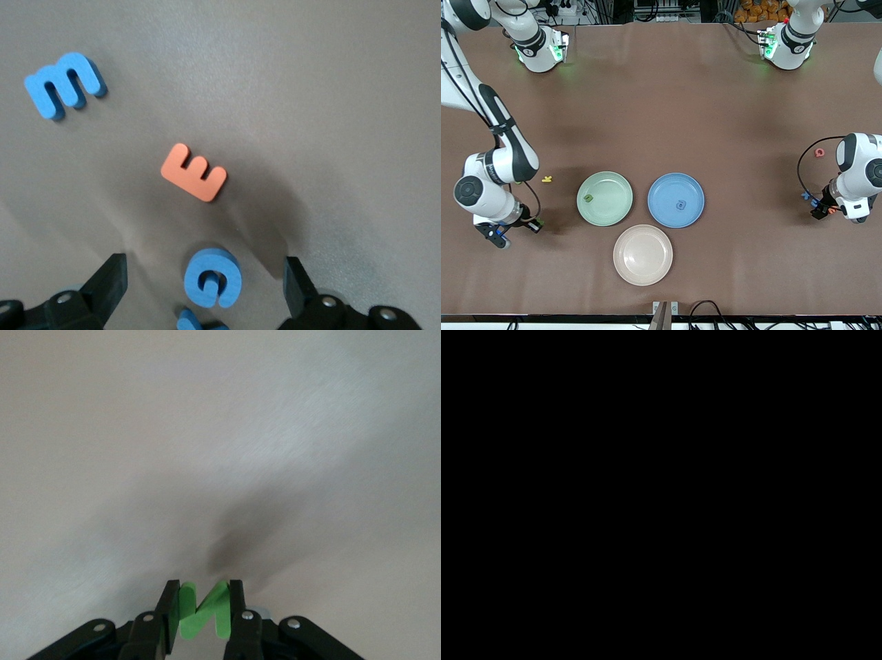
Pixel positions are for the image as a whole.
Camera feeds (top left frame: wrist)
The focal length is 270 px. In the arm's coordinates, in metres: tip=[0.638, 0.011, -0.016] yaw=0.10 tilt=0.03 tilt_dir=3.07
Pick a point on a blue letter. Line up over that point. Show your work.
Blue letter: pixel (213, 277)
Where the gripper would land: (205, 268)
Offset right in the image ≈ 0.005 m
Offset up in the image ≈ 0.002 m
Image right, in the arm's axes = (cos(yaw), sin(yaw)) = (cos(0.10), sin(0.10)) = (0.995, 0.100)
Image up, in the arm's axes = (-sin(yaw), cos(yaw)) = (-0.100, 0.995)
Move = offset right × image right + offset up × image up = 0.005 × (0.995, 0.100) + 0.002 × (-0.100, 0.995) = (0.005, 0.002) m
Target = tip + move = (0.638, 0.011) + (0.005, 0.002) = (0.643, 0.013) m
Length of the move = √(0.005² + 0.002²) = 0.005 m
Lined up before the move (within 0.02 m)? 0.005 < 0.02, so yes
